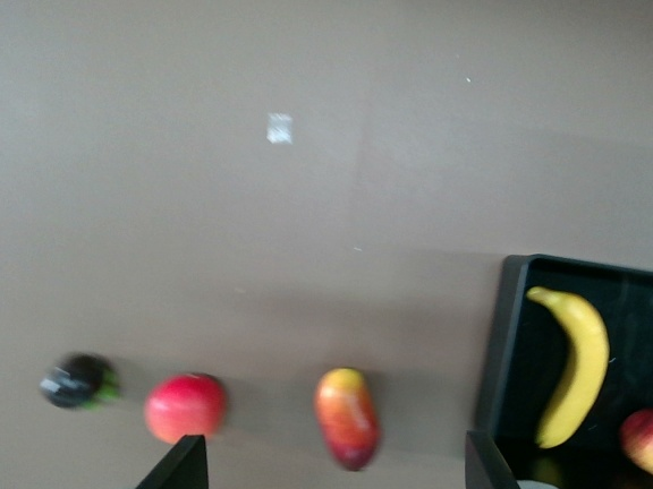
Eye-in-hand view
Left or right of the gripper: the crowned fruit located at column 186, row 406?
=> left
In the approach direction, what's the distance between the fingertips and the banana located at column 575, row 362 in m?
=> 0.331
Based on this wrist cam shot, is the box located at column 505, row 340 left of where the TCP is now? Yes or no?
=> No.
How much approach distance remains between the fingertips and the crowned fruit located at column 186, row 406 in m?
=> 0.303
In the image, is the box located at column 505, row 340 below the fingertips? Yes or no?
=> No.
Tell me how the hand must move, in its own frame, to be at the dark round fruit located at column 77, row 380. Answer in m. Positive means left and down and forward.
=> +0.310, +0.081, +0.312
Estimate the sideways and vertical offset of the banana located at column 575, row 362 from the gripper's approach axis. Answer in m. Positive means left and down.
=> -0.248, +0.065
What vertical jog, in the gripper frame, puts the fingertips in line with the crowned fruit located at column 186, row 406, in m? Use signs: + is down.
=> +0.107
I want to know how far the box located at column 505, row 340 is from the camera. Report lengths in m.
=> 0.437
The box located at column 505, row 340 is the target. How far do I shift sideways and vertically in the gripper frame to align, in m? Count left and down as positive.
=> -0.148, +0.025
